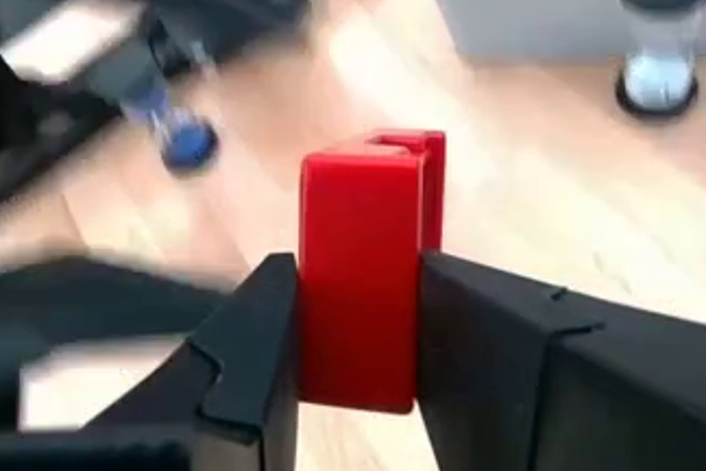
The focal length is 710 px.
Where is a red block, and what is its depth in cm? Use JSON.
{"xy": [373, 179], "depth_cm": 9.4}
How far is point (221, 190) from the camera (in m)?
0.518
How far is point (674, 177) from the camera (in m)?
0.406
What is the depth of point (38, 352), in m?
0.136
